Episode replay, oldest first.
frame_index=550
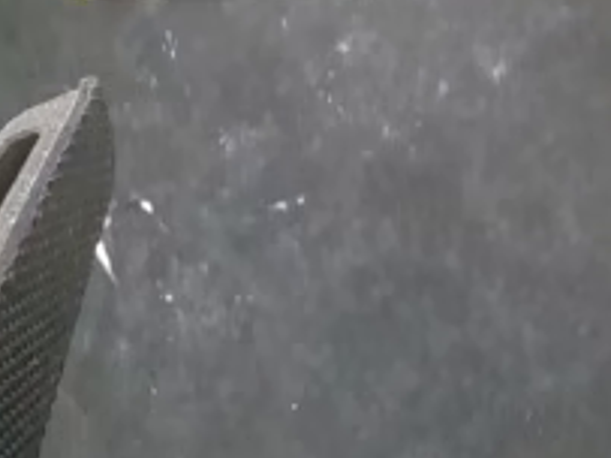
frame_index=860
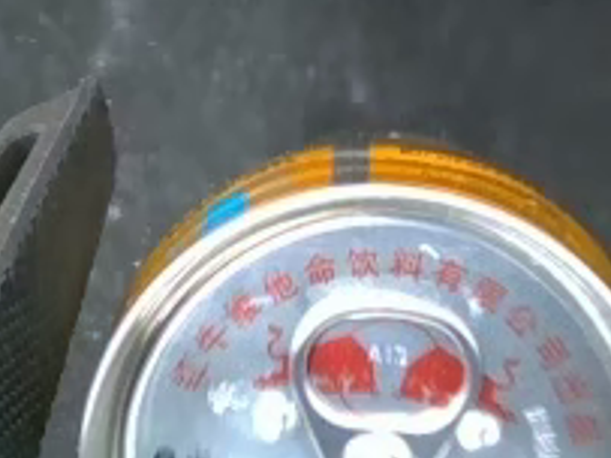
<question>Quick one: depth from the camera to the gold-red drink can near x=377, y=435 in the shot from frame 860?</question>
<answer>9.6 cm</answer>
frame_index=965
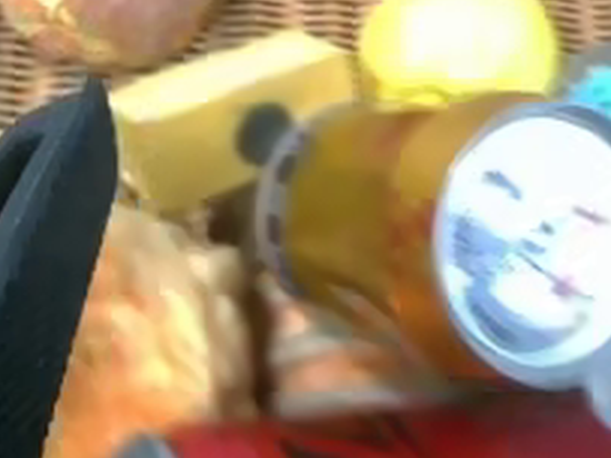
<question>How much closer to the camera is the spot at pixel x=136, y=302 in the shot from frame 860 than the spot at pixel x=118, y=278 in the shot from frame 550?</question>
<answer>19.7 cm</answer>
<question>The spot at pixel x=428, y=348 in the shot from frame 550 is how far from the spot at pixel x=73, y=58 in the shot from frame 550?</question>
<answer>16.3 cm</answer>
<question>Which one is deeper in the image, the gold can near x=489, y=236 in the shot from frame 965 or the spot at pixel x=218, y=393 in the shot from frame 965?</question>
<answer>the spot at pixel x=218, y=393 in the shot from frame 965</answer>
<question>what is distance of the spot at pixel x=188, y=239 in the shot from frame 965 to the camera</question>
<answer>26.5 cm</answer>
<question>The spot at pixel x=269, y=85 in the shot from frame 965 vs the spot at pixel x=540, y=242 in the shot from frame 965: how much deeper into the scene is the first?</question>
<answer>8.5 cm</answer>
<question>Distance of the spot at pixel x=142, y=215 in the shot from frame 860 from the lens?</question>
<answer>18.7 cm</answer>
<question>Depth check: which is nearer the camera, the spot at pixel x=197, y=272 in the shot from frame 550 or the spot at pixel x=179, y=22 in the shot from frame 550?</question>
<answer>the spot at pixel x=197, y=272 in the shot from frame 550</answer>
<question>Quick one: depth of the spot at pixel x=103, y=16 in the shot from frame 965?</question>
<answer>33.7 cm</answer>
